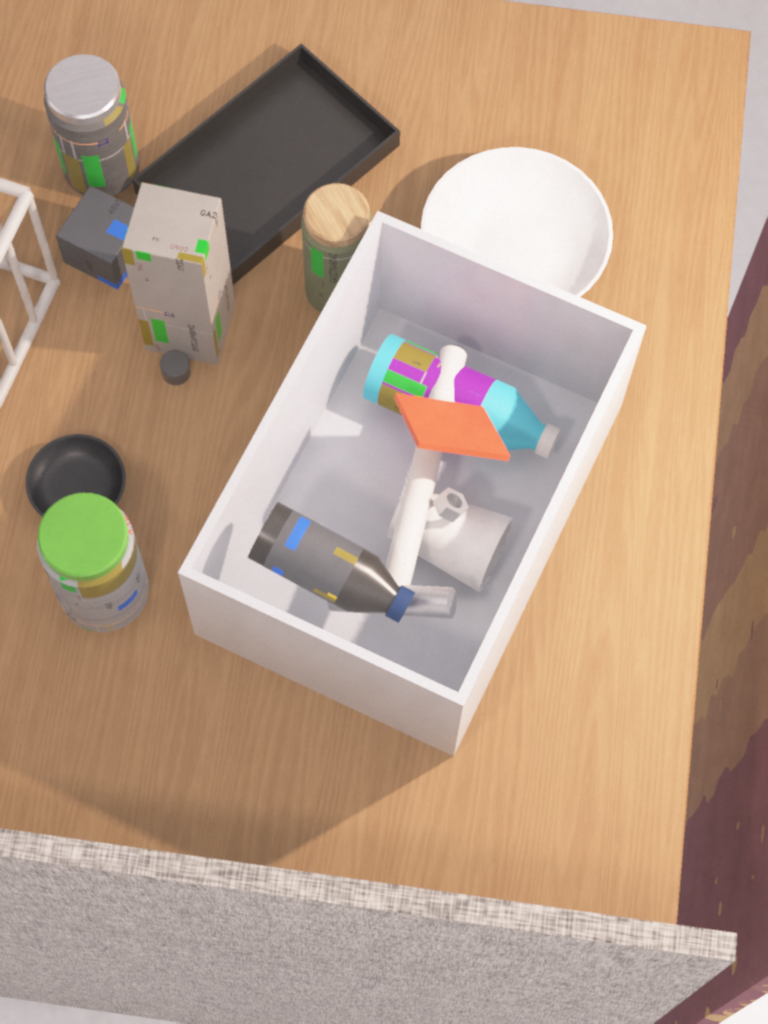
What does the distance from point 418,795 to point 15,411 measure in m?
0.530

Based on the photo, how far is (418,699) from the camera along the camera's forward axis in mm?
1581

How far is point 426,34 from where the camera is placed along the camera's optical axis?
1969 millimetres

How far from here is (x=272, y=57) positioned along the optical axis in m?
1.957

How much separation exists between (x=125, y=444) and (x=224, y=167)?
312mm

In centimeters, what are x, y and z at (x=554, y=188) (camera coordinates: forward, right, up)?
(187.7, 16.8, 31.9)

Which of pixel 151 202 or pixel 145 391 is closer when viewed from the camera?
pixel 151 202

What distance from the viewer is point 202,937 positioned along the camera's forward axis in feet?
5.472

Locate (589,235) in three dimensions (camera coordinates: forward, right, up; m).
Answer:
(1.859, 0.201, 0.270)

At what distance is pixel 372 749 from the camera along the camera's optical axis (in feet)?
5.564

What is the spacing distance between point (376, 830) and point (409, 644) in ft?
0.565

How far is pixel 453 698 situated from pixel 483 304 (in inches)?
15.79

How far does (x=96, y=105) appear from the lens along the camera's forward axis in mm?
1763

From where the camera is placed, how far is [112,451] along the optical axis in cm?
177.7

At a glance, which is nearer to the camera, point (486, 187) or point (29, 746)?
point (29, 746)

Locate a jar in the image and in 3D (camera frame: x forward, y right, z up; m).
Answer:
(331, 237), at (1.708, -0.047, 0.246)

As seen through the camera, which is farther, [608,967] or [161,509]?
[161,509]

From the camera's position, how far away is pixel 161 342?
5.938 ft
